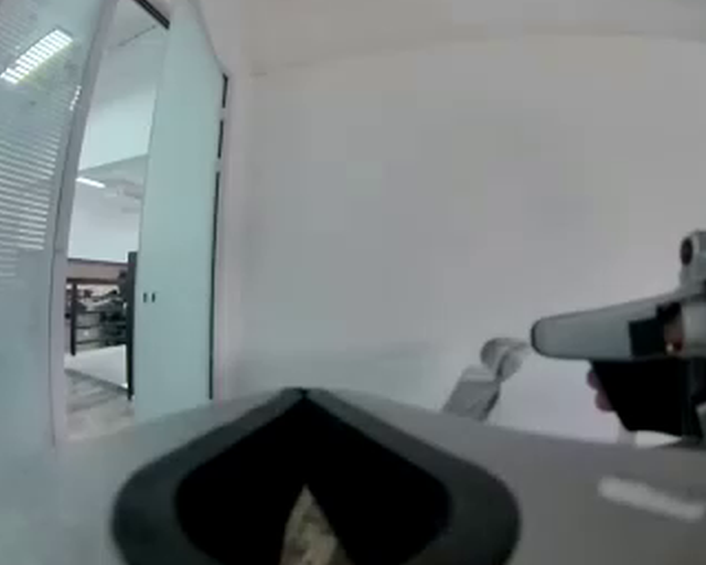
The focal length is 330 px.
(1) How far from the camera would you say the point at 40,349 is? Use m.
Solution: approx. 0.707 metres
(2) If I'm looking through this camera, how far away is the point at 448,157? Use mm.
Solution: approx. 1647 millimetres
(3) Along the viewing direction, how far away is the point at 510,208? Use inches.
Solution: approx. 63.3 inches
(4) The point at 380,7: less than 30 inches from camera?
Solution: no
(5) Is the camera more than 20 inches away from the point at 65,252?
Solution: yes
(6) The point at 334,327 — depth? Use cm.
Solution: approx. 174.1 centimetres
